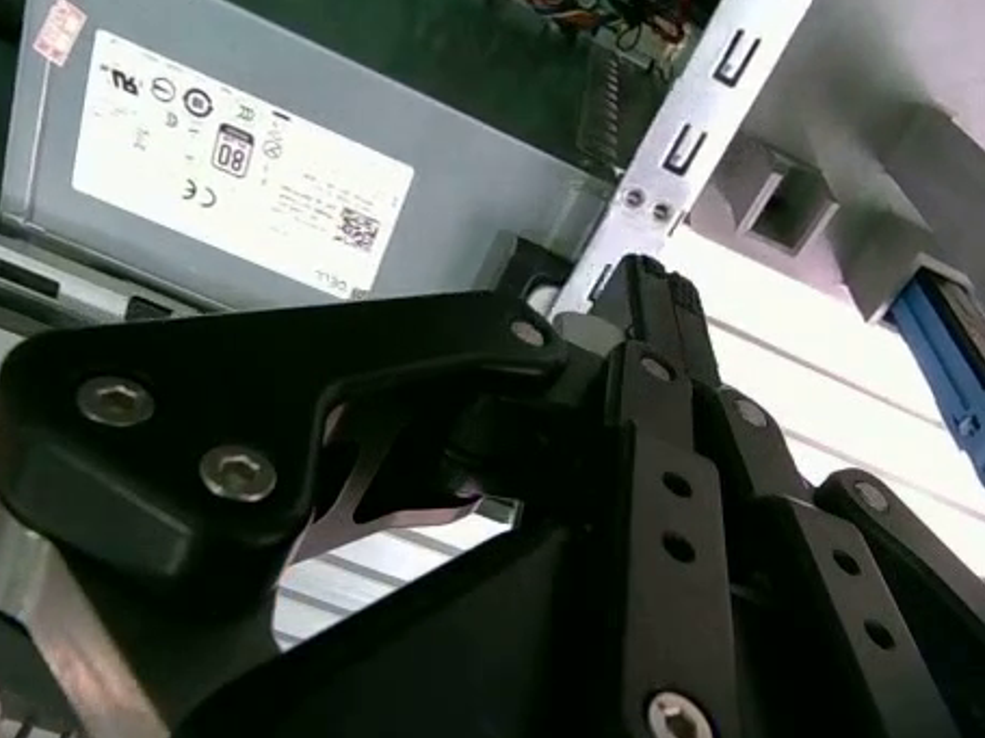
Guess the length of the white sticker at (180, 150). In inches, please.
Somewhere around 3.0 inches.
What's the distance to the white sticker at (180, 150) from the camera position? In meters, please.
Looks like 0.207 meters.
